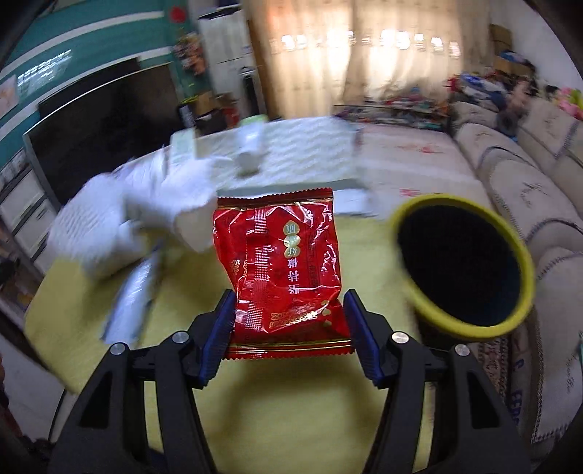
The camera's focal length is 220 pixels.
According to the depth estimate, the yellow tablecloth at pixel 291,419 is 10.4 cm from the camera.
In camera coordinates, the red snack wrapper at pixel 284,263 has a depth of 12.5 cm.
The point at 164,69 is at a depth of 133.1 cm.
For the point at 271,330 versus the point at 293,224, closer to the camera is the point at 271,330.
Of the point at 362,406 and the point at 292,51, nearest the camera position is the point at 362,406.
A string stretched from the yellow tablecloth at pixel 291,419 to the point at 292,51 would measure 303.5 cm.
